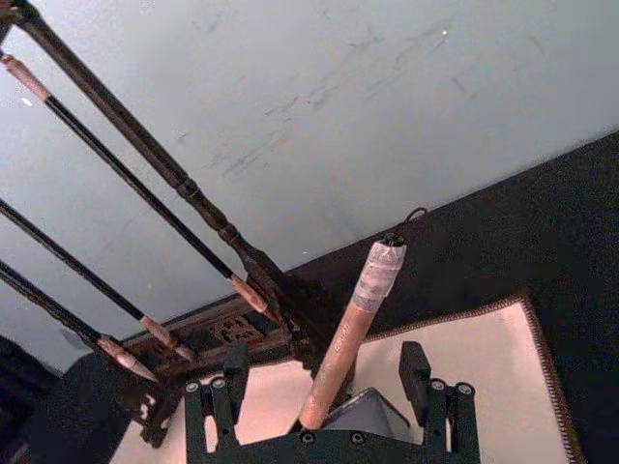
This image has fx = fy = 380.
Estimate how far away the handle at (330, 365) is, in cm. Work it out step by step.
Physical size ≈ 1.2 cm
Edge pixels: (322, 362), (345, 372)
Size in the image = √((345 − 322)² + (372 − 362)²) = 25 px
Depth = focal length × physical size / size in the image = 380 × 1.2 / 25 = 18.2 cm
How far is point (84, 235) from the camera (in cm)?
58.8
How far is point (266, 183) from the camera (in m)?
0.45
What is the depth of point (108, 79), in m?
0.41
